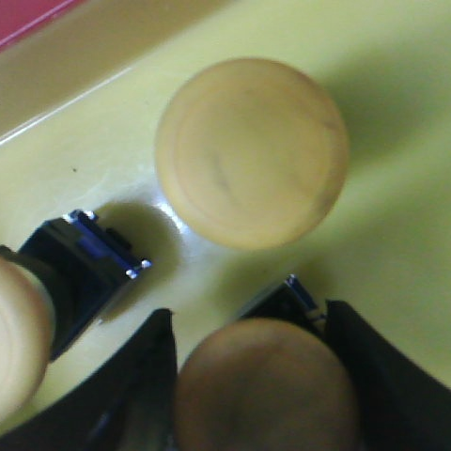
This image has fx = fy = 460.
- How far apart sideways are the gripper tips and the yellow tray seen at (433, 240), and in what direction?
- right 0.063 metres
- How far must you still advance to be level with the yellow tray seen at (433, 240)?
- approx. 0.055 metres
